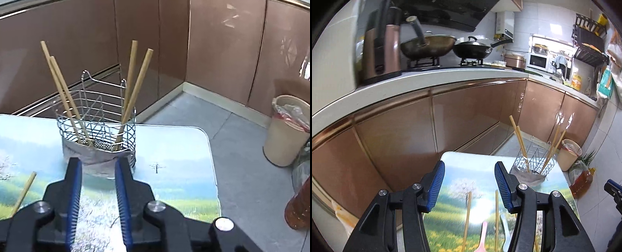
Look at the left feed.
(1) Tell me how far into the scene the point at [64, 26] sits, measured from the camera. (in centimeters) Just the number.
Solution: 60
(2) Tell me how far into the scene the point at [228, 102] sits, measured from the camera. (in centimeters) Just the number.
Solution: 134
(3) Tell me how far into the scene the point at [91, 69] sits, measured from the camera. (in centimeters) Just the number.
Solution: 77
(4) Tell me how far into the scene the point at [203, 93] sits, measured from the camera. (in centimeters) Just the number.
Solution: 143
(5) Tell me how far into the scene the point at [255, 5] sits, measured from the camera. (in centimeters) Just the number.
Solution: 93
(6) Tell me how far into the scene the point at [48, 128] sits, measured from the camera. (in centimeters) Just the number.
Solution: 51
